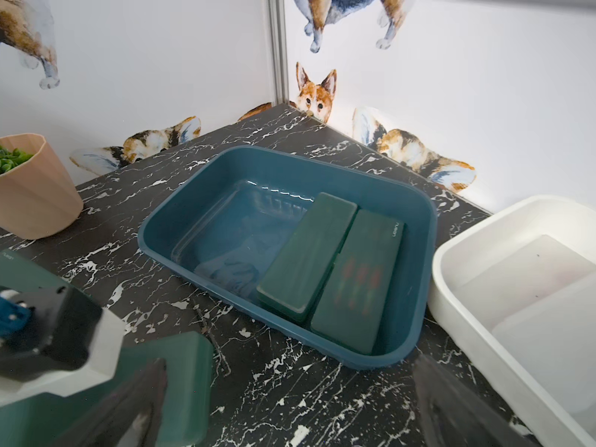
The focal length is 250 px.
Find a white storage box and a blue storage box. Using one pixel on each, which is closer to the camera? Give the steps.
White storage box: pixel (548, 243), depth ≈ 32.8 cm
Blue storage box: pixel (217, 231), depth ≈ 41.2 cm
Compare the depths: 32.8 < 41.2
Answer: white storage box
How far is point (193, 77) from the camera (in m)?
0.594
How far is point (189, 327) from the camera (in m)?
0.316
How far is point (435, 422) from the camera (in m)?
0.082
